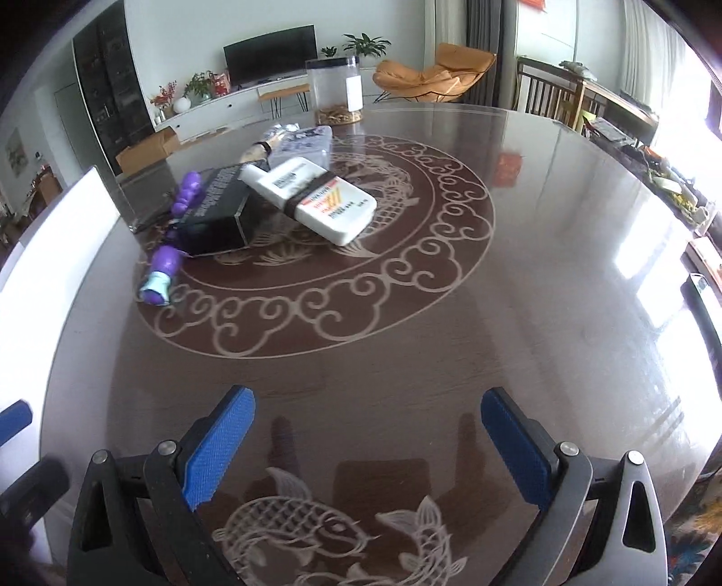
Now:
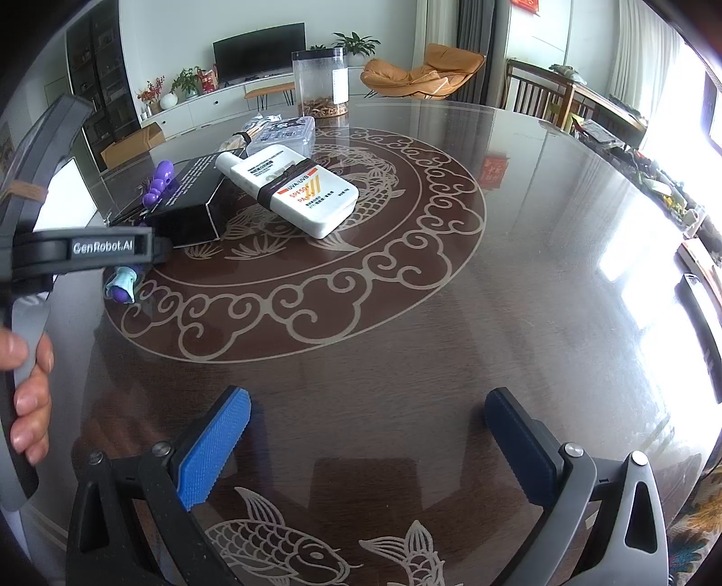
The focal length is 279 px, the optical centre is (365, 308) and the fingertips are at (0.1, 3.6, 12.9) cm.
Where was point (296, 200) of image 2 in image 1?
[319, 211]
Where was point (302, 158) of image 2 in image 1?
[322, 170]
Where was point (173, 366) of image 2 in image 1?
[209, 362]
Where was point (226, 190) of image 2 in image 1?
[253, 202]
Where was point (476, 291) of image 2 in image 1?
[487, 291]
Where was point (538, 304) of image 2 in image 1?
[546, 303]
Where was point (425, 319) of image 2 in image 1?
[439, 318]
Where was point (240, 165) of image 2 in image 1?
[265, 178]
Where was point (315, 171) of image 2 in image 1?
[335, 183]
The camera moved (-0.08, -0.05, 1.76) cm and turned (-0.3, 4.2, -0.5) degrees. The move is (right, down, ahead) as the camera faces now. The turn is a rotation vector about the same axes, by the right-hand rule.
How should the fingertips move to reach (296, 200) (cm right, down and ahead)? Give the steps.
Same point in image 1: (319, 211)
Lens distortion: small
Corrected for the turn = (319, 211) rotated by (0.3, -4.2, 0.5) degrees = (298, 207)
Parallax in y = 207 - 200 = 7 px, too small to triangulate
Estimated depth ≈ 17.3 cm
Right of the camera ≈ -4.6 cm
Down from the camera ≈ -7.2 cm
From the fingertips = (right, down, depth) - fingertips = (-4.6, -7.2, 17.3) - (0.1, 3.6, 12.9) = (-4.7, -10.8, 4.4) cm
Is that point where the fingertips would close? no
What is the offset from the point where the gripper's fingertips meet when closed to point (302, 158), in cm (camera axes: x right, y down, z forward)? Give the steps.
Same point in image 1: (322, 170)
Lens distortion: too large to triangulate
Estimated depth ≈ 19.1 cm
Right of the camera ≈ -4.9 cm
Down from the camera ≈ -11.7 cm
From the fingertips = (right, down, depth) - fingertips = (-4.9, -11.7, 19.1) - (0.1, 3.6, 12.9) = (-5.0, -15.3, 6.2) cm
Is that point where the fingertips would close? no
